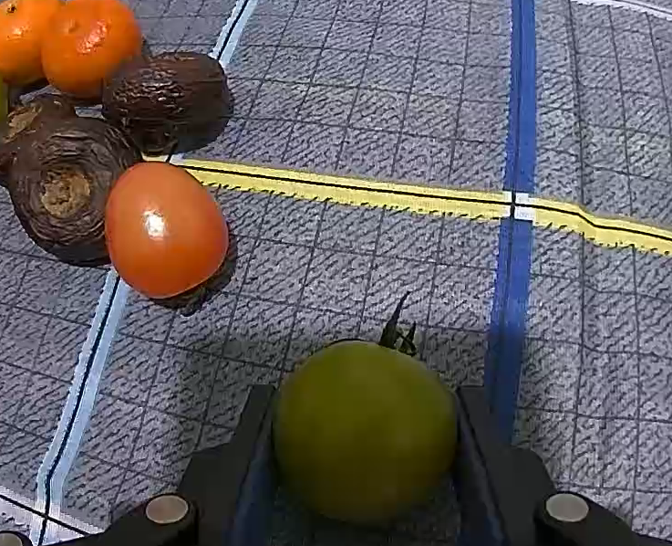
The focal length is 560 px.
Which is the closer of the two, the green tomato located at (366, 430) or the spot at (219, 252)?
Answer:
The green tomato located at (366, 430).
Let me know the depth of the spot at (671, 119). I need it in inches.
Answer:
Approximately 6.2 inches.
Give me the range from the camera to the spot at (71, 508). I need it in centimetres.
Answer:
Approximately 12.2 centimetres.
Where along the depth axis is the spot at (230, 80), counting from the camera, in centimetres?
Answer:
Approximately 17.9 centimetres.
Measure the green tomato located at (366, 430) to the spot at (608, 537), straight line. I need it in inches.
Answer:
Approximately 1.8 inches.
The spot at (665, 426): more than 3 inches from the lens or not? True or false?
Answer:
True.
